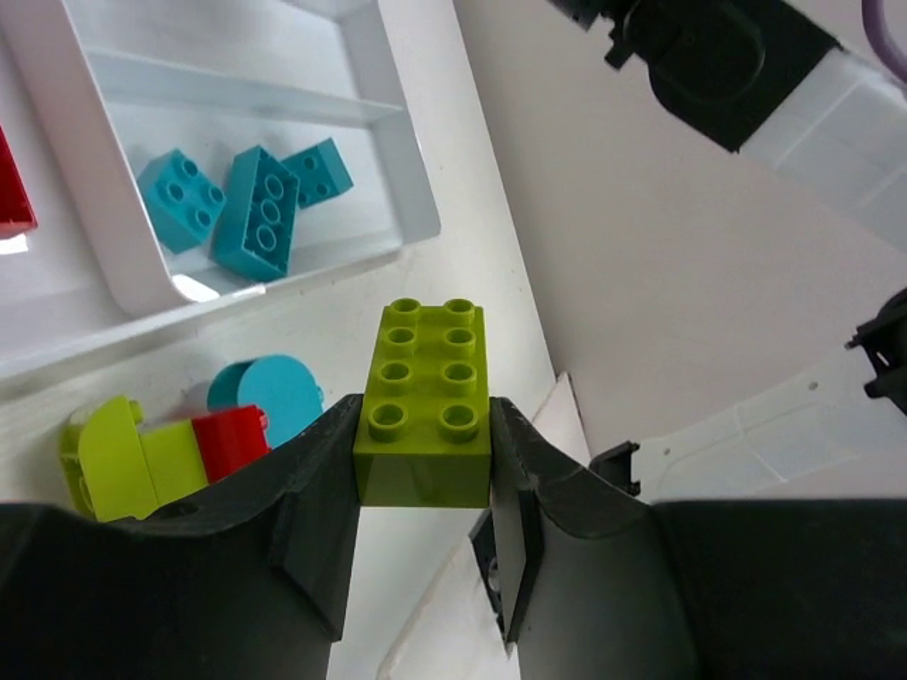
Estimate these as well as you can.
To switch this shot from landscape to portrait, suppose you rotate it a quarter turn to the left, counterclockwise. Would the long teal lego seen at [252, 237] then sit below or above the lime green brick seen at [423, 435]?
Below

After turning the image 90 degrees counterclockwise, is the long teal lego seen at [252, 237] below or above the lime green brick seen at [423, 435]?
Below

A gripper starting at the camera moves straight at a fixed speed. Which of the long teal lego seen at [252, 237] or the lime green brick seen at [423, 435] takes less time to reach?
The lime green brick

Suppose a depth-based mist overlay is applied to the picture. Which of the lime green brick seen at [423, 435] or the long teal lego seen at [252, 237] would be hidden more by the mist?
The long teal lego

